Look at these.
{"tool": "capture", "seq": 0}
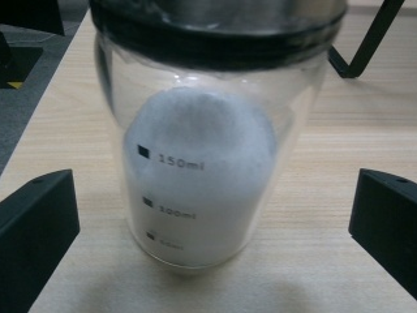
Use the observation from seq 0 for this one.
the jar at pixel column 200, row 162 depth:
9 centimeters
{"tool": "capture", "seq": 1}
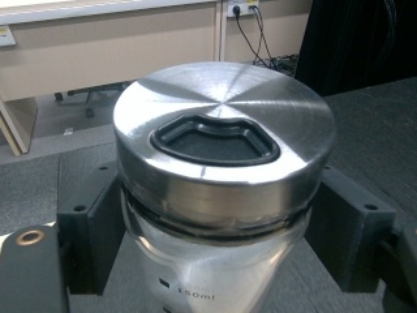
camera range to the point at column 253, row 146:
7 centimeters
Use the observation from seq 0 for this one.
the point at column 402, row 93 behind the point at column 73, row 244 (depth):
15 centimeters
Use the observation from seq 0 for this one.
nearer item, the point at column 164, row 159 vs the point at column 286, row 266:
the point at column 164, row 159
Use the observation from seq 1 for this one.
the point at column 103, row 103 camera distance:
194 centimeters
